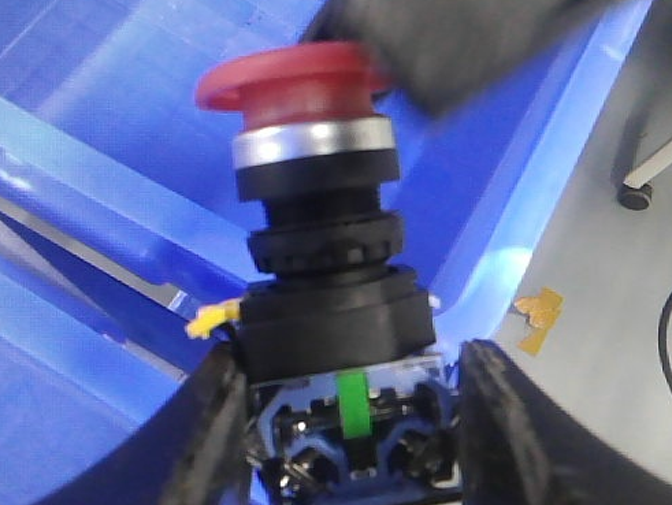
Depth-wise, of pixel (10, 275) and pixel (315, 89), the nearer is pixel (315, 89).
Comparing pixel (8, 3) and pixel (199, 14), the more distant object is pixel (199, 14).
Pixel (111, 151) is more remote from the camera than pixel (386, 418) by 28.9 cm.
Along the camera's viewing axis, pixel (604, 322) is 127.4 cm out.
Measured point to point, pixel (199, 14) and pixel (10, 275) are 26.6 cm apart.
